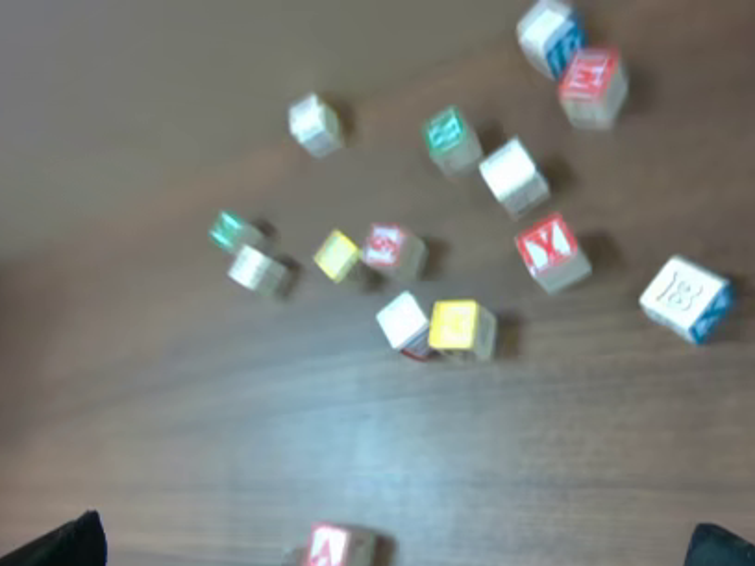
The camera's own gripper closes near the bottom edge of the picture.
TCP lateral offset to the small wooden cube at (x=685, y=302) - Right by 14.7 cm
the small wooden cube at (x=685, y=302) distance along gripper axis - 21.3 cm
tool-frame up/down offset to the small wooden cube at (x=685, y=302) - Down by 4.2 cm
